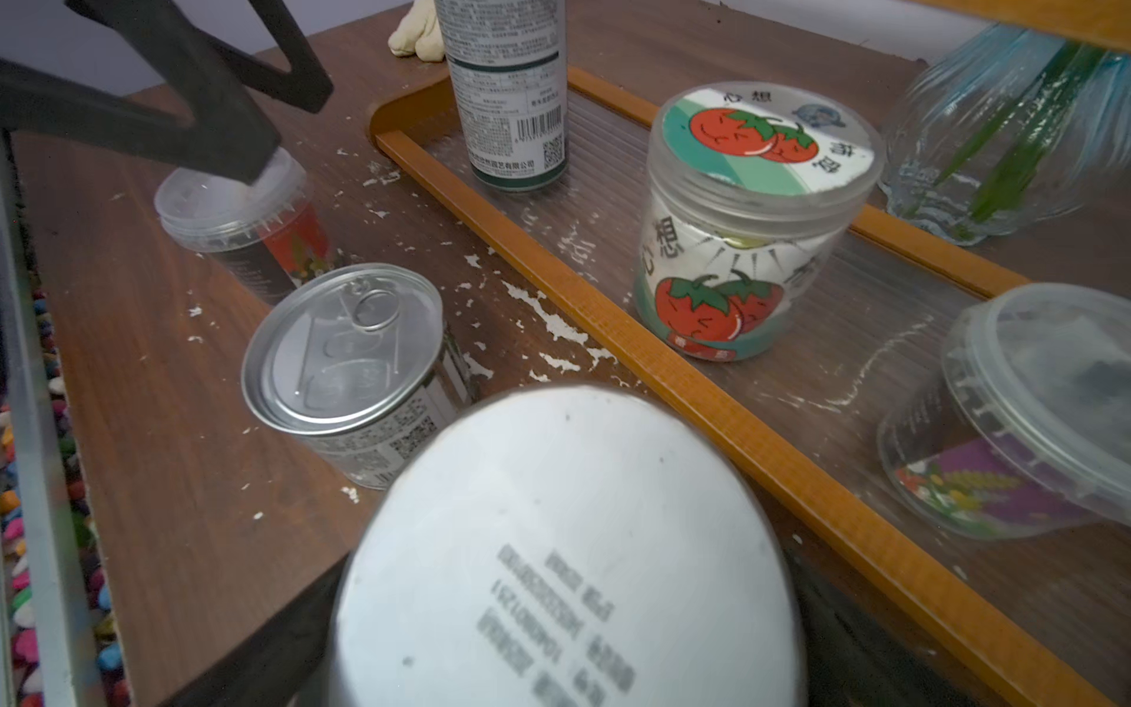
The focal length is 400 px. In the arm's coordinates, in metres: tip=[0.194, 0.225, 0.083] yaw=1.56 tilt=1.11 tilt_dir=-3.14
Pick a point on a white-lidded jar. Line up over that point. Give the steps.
White-lidded jar: at (569, 552)
Where the gripper would land: (570, 571)
Error right in the image ≈ 0.000 m
Error up in the image ≈ -0.002 m
Image right, in the arm's axes = (cos(yaw), sin(yaw)) = (cos(1.56), sin(1.56)) = (0.011, 1.000)
Image up, in the arm's axes = (-sin(yaw), cos(yaw)) = (-1.000, 0.011)
Move = error right * image right + error up * image up = 0.000 * (0.011, 1.000) + (-0.002) * (-1.000, 0.011) = (0.002, 0.000) m
New position = tip + move = (0.194, 0.225) + (0.002, 0.000) = (0.196, 0.225) m
Length of the move = sqrt(0.002^2 + 0.000^2) = 0.002 m
Already lined up (within 0.02 m)? 0.002 < 0.02, so yes
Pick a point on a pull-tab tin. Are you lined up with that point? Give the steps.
Pull-tab tin: at (343, 360)
Where the gripper would land: (570, 571)
Error right in the image ≈ -0.087 m
Error up in the image ≈ 0.067 m
Image right, in the arm's axes = (cos(yaw), sin(yaw)) = (cos(1.56), sin(1.56)) = (0.011, 1.000)
Image up, in the arm's axes = (-sin(yaw), cos(yaw)) = (-1.000, 0.011)
Move = error right * image right + error up * image up = -0.087 * (0.011, 1.000) + 0.067 * (-1.000, 0.011) = (-0.068, -0.086) m
New position = tip + move = (0.194, 0.225) + (-0.068, -0.086) = (0.126, 0.139) m
Length of the move = sqrt((-0.068)^2 + (-0.086)^2) = 0.110 m
Lined up (within 0.02 m)? 0.110 >= 0.02, so no
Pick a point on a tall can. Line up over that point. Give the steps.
Tall can: at (508, 92)
Where the gripper would land: (570, 571)
Error right in the image ≈ -0.036 m
Error up in the image ≈ 0.224 m
Image right, in the arm's axes = (cos(yaw), sin(yaw)) = (cos(1.56), sin(1.56)) = (0.011, 1.000)
Image up, in the arm's axes = (-sin(yaw), cos(yaw)) = (-1.000, 0.011)
Move = error right * image right + error up * image up = -0.036 * (0.011, 1.000) + 0.224 * (-1.000, 0.011) = (-0.224, -0.034) m
New position = tip + move = (0.194, 0.225) + (-0.224, -0.034) = (-0.030, 0.191) m
Length of the move = sqrt((-0.224)^2 + (-0.034)^2) = 0.227 m
Already lined up (within 0.02 m)? 0.227 >= 0.02, so no
